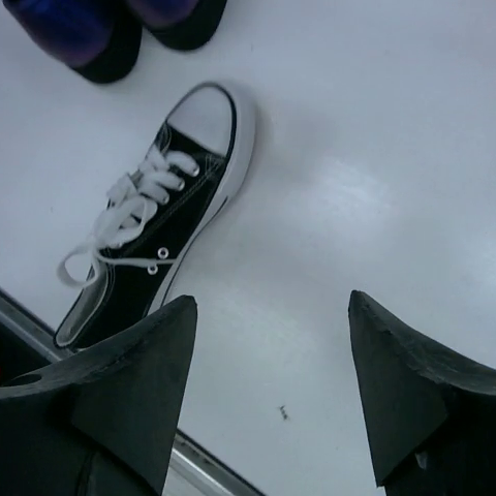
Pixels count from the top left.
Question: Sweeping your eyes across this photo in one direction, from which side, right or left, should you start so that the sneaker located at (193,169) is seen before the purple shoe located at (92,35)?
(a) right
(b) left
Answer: (a)

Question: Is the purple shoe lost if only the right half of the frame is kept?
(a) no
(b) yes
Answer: (b)

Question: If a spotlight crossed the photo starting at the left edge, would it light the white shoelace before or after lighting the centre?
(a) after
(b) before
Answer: (b)

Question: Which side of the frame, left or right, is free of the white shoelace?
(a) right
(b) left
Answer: (a)

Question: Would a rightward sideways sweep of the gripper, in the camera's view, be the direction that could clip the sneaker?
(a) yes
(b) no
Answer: (b)

